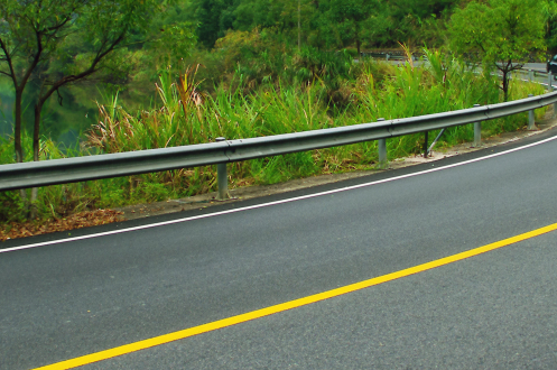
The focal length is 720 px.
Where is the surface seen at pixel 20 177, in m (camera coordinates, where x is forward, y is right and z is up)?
(8.09, -2.85, 0.10)

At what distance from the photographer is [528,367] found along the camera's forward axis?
4.08 metres

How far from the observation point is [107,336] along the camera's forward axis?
4805mm

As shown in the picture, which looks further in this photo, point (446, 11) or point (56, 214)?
point (446, 11)

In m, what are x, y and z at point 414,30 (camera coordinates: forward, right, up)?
(74.01, 14.28, 16.24)

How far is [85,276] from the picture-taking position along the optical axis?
244 inches

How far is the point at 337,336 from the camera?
4624mm

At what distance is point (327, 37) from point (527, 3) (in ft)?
135

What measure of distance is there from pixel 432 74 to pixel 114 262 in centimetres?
1434

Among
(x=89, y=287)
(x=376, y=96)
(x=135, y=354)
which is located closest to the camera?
(x=135, y=354)

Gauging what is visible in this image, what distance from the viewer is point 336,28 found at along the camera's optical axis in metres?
62.0

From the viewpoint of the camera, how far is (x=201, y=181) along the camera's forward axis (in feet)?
35.4

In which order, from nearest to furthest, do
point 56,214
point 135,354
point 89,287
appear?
1. point 135,354
2. point 89,287
3. point 56,214

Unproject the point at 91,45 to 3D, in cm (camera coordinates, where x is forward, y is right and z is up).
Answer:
(1135, -297, 223)

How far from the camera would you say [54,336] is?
486cm

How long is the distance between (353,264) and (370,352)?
193 cm

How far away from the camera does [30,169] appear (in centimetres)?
813

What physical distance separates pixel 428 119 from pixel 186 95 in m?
4.35

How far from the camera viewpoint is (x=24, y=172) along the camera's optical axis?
8.10m

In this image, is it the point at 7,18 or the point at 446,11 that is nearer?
the point at 7,18

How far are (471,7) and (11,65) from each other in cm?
1581

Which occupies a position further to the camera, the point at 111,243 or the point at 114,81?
the point at 114,81

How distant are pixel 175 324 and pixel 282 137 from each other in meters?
5.61
